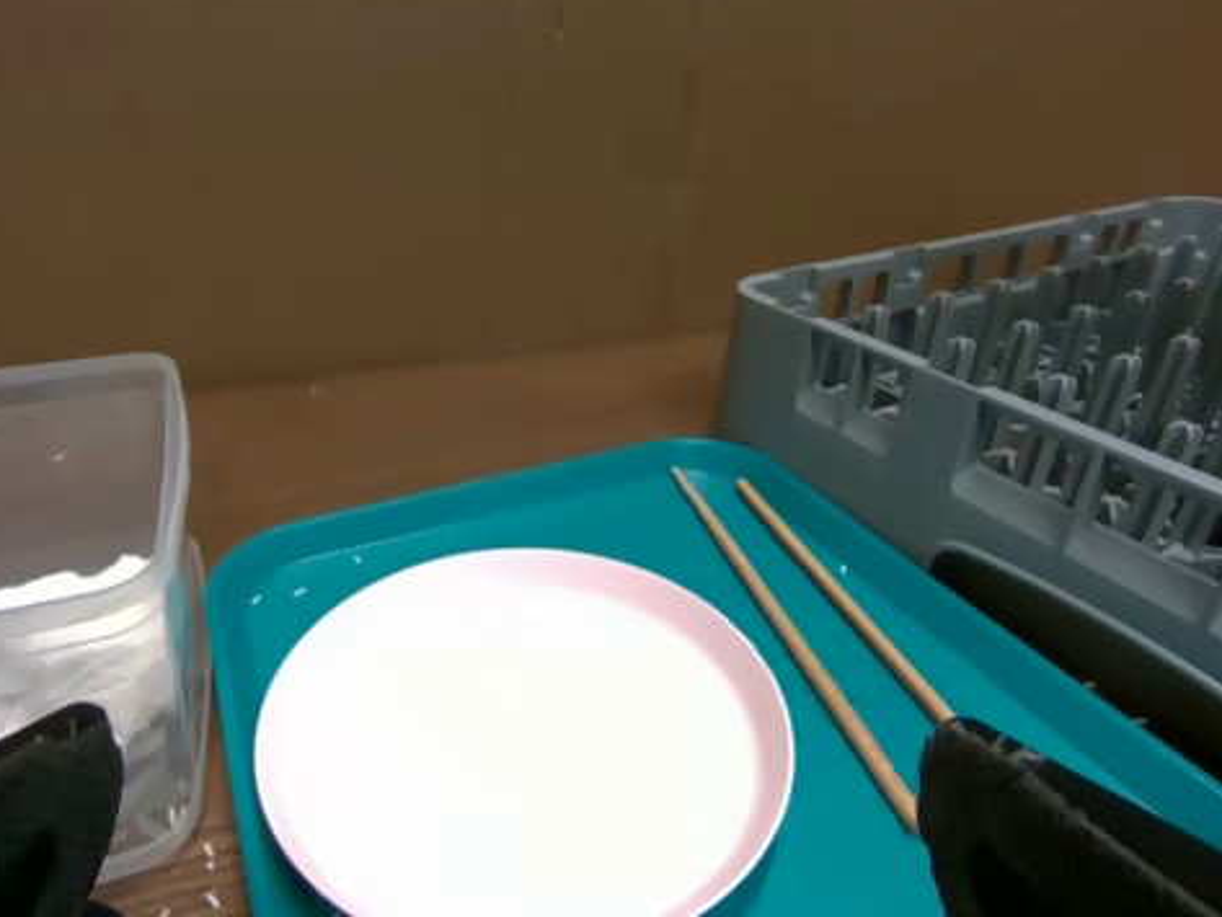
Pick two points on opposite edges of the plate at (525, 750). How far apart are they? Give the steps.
Actual size ~ 18.5 cm
Edges: (257, 733), (791, 733)
Size in pixels = 791 - 257 = 534 px
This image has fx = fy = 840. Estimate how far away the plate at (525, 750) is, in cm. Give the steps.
Distance = focal length * actual size / size in pixels = 840 * 18.5 / 534 = 29.1 cm
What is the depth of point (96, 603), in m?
0.235
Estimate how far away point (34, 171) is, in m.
0.494
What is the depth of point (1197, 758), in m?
0.304
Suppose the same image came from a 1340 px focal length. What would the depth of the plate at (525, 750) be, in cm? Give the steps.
Distance = focal length * actual size / size in pixels = 1340 * 18.5 / 534 = 46.4 cm
